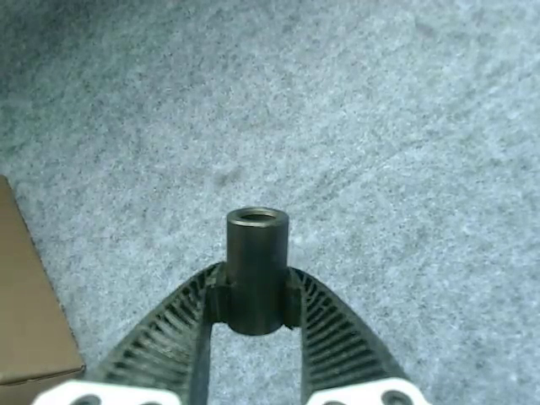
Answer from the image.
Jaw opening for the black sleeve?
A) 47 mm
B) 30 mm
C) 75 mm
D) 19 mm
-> D
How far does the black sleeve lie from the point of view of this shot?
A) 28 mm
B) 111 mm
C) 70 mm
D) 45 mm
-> B
